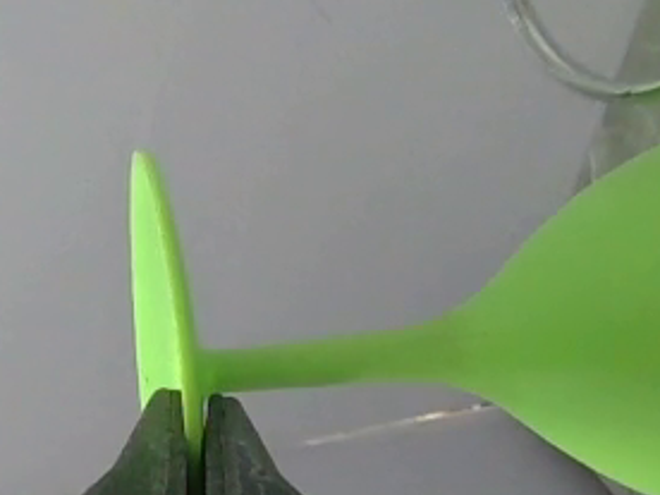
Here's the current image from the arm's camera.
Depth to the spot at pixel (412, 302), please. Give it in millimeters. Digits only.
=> 650
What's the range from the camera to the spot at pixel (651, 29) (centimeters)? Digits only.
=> 58.4
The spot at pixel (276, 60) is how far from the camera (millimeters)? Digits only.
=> 500
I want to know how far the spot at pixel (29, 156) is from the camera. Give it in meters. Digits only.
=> 0.464
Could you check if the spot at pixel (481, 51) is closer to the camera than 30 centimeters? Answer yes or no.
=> no
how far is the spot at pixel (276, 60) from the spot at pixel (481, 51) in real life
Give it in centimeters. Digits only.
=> 12.9
